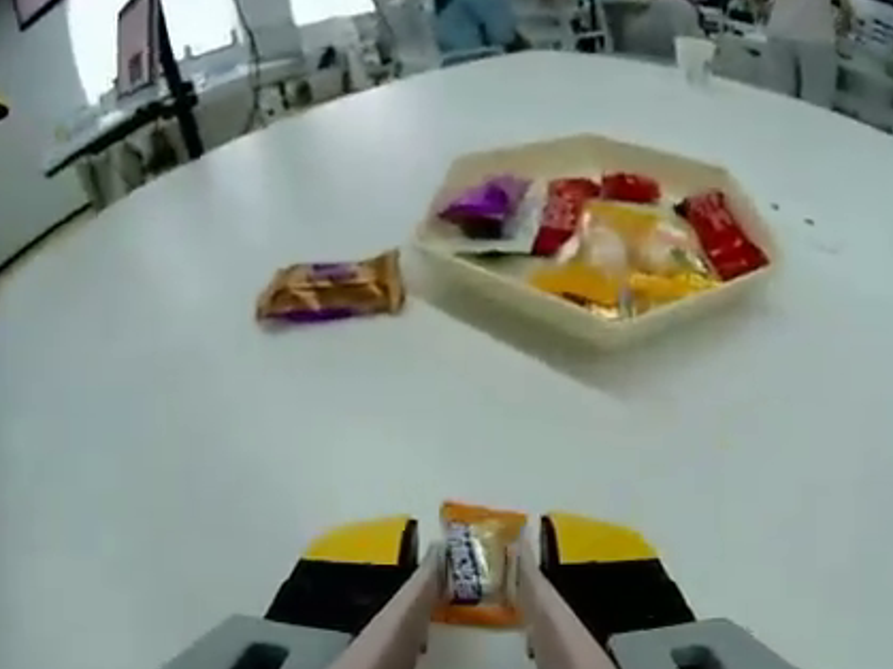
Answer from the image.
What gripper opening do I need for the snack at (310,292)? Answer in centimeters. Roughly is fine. 3 cm
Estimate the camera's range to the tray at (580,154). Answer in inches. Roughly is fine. 13 in
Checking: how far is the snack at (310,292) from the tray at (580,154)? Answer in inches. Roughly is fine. 9 in
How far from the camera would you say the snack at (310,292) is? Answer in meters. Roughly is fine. 0.23 m
